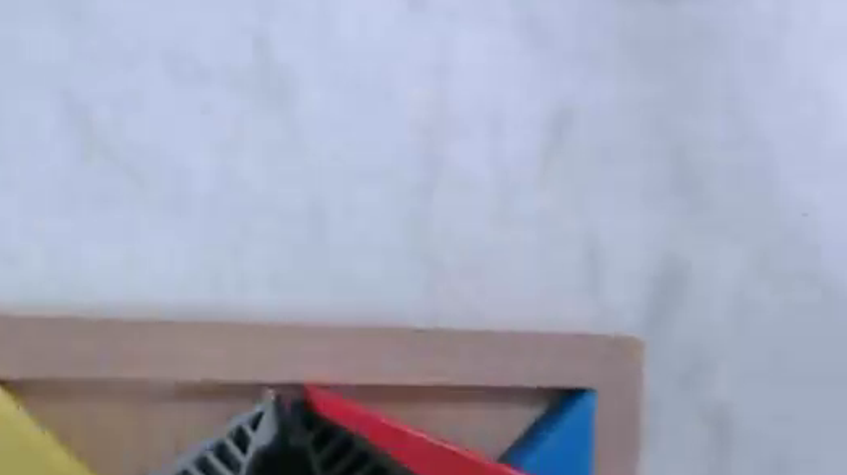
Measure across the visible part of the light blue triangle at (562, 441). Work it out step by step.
Real span ≈ 1.4 cm
Endpoints: (517, 439), (593, 443)
Span in pixels = √((593 − 517)² + (443 − 439)²) = 76 px
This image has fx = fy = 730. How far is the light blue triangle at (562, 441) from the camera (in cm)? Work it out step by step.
Distance = focal length × real span / span in pixels = 730 × 1.4 / 76 = 13.4 cm
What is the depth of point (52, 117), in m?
0.12
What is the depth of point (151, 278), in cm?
12.5
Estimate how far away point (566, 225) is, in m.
0.14
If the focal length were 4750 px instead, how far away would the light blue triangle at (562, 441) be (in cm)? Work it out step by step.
Distance = focal length × real span / span in pixels = 4750 × 1.4 / 76 = 87.5 cm
